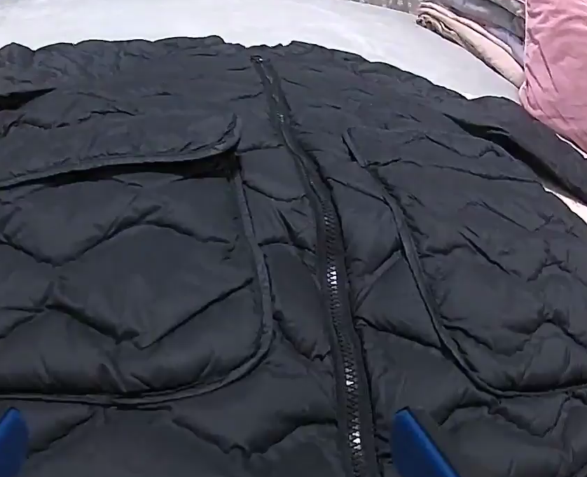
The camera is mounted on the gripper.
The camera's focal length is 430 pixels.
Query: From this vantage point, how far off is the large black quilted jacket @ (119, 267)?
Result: The range from the camera to the large black quilted jacket @ (119, 267) is 0.195 metres.
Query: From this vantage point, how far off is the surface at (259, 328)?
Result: The range from the camera to the surface at (259, 328) is 0.193 metres.
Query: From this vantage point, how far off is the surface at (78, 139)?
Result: The range from the camera to the surface at (78, 139) is 0.272 metres.
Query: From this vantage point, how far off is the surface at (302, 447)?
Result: The range from the camera to the surface at (302, 447) is 0.160 metres.
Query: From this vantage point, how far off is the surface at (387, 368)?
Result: The range from the camera to the surface at (387, 368) is 0.195 metres.
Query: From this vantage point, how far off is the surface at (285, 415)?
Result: The range from the camera to the surface at (285, 415) is 0.167 metres.
